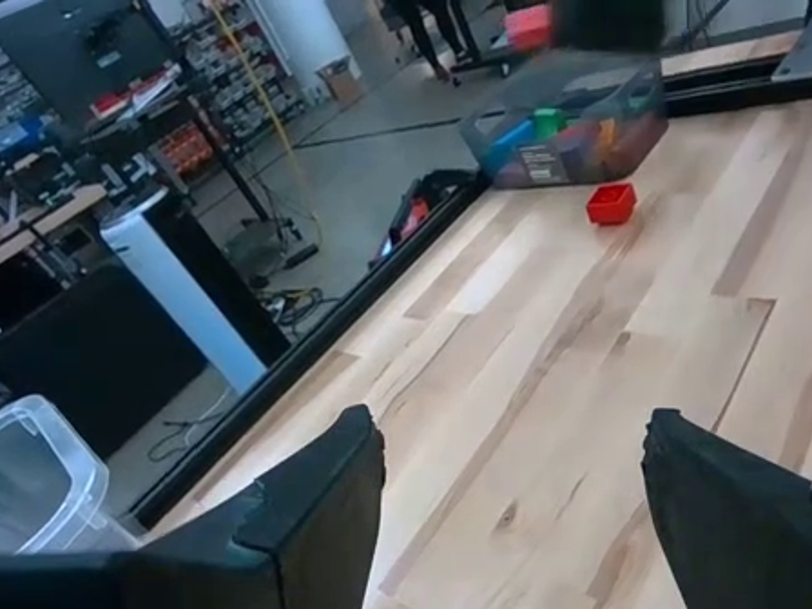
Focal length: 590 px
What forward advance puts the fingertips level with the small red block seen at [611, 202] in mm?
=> Still 413 millimeters.
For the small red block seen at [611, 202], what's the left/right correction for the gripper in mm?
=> Looks like 116 millimeters right.
